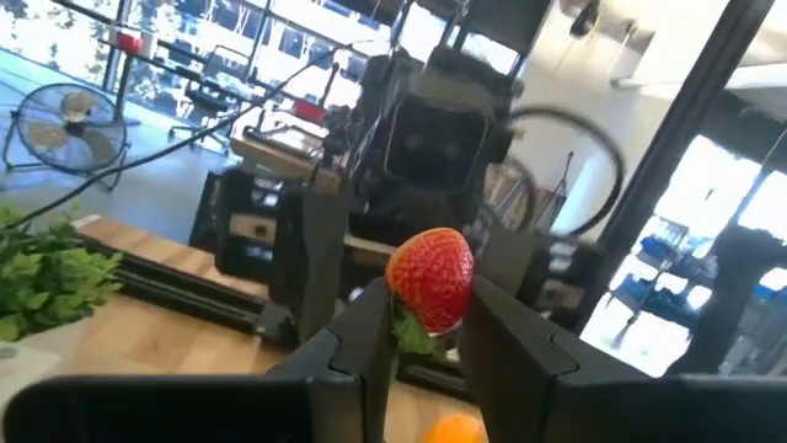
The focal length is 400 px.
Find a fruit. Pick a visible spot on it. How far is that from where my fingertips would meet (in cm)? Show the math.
Where the fingertips would meet: at (432, 294), depth ≈ 11.0 cm
Fruit: at (431, 263), depth ≈ 9.3 cm
Forward = object depth − fingertip depth = 9.3 − 11.0 = -1.7 cm
Right of the fingertips ≈ -0.2 cm
Down from the fingertips ≈ -1.0 cm
Straight-line distance = √(forward² + right² + down²) = √((-1.7)² + (-0.2)² + (-1.0)²) = 2.0 cm
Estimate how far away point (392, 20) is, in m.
4.036
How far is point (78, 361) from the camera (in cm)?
40.8
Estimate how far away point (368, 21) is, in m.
4.036
